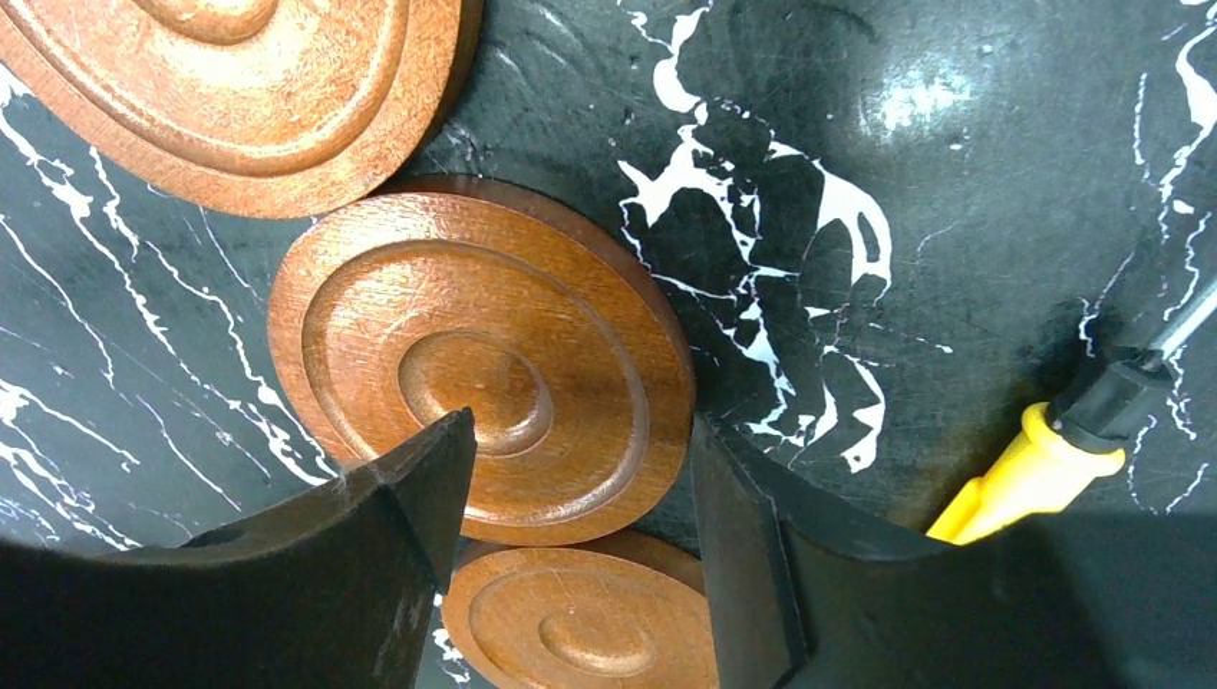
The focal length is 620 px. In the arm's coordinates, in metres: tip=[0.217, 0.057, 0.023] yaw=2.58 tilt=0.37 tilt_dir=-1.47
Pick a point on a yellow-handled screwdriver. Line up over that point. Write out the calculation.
Yellow-handled screwdriver: pixel (1067, 448)
Where the gripper would land: (582, 409)
Offset right in the picture ~ 0.102 m
Offset up in the picture ~ 0.013 m, ignoring height (the point only appears below the landing spot because of the viewpoint)
Picture right, in the arm's axes = (cos(yaw), sin(yaw)) = (cos(2.58), sin(2.58)) = (-0.846, 0.533)
Picture up, in the arm's axes = (-sin(yaw), cos(yaw)) = (-0.533, -0.846)
Move = offset right * picture right + offset up * picture up = 0.102 * (-0.846, 0.533) + 0.013 * (-0.533, -0.846) = (-0.093, 0.043) m
Target = tip + move = (0.217, 0.057) + (-0.093, 0.043) = (0.124, 0.100) m
Distance to move = sqrt((-0.093)**2 + 0.043**2) = 0.102 m
Lined up before the move (within 0.02 m)? 0.102 >= 0.02, so no
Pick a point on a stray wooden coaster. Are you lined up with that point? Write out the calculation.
Stray wooden coaster: pixel (458, 297)
Where the gripper would land: (582, 409)
Offset right in the picture ~ -0.028 m
Offset up in the picture ~ 0.030 m
Picture right, in the arm's axes = (cos(yaw), sin(yaw)) = (cos(2.58), sin(2.58)) = (-0.846, 0.533)
Picture up, in the arm's axes = (-sin(yaw), cos(yaw)) = (-0.533, -0.846)
Move = offset right * picture right + offset up * picture up = -0.028 * (-0.846, 0.533) + 0.030 * (-0.533, -0.846) = (0.008, -0.040) m
Target = tip + move = (0.217, 0.057) + (0.008, -0.040) = (0.225, 0.017) m
Distance to move = sqrt(0.008**2 + (-0.040)**2) = 0.041 m
Lined up (within 0.02 m)? 0.041 >= 0.02, so no
